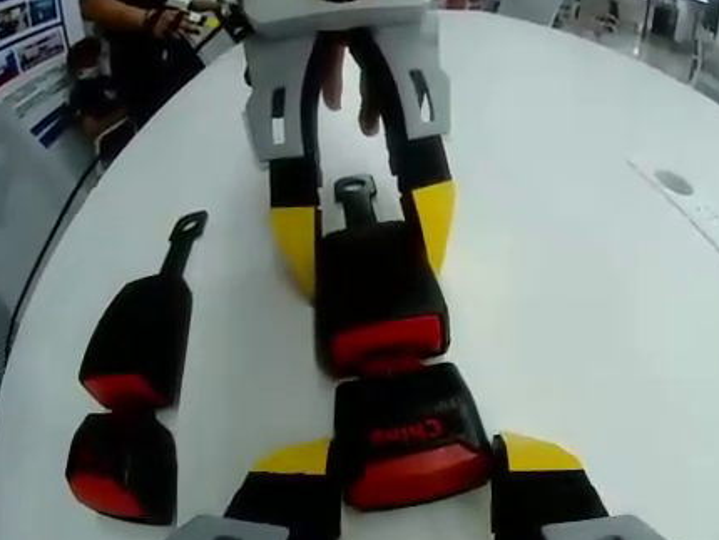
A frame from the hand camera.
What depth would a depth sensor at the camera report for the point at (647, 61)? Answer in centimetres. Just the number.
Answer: 260.5
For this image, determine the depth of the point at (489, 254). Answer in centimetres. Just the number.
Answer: 18.5
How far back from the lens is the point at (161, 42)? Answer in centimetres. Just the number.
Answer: 81.0
